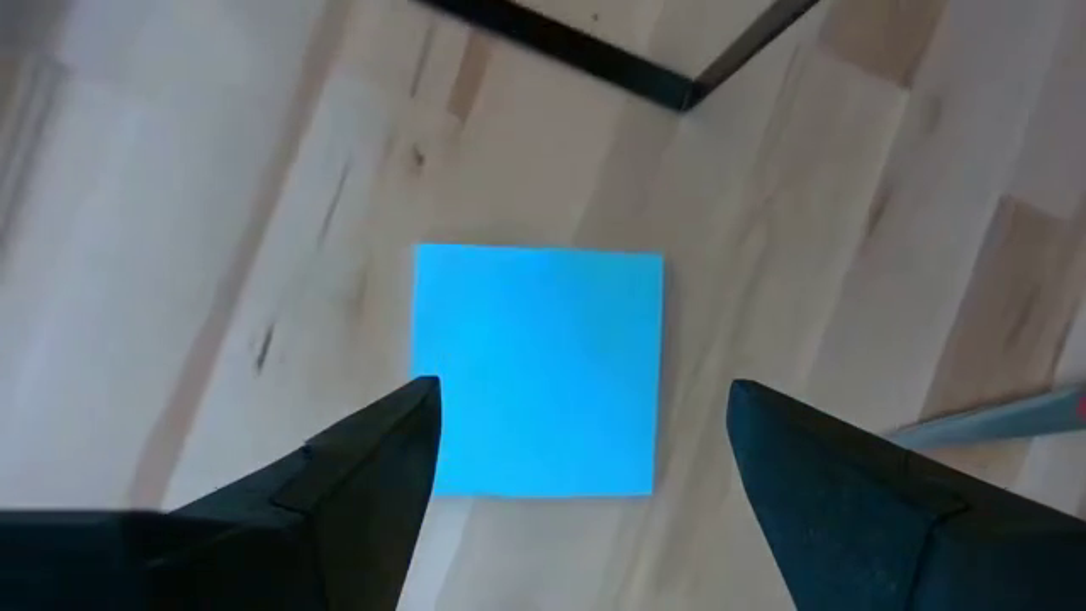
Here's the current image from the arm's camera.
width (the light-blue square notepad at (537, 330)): 7.8 cm
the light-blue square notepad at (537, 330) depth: 17.4 cm
